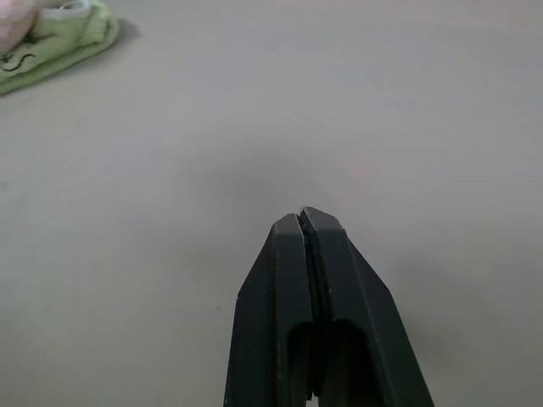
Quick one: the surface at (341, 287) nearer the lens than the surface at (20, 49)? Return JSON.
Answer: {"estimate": true}
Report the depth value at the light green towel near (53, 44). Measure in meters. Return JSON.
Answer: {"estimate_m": 0.327}
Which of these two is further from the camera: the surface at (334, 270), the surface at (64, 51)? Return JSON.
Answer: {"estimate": "surface at (64, 51)"}
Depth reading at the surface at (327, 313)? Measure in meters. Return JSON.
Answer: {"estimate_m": 0.060}
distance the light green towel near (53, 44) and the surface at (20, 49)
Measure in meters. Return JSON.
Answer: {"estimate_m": 0.029}
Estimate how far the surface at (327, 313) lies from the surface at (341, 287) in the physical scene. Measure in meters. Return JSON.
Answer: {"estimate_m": 0.006}
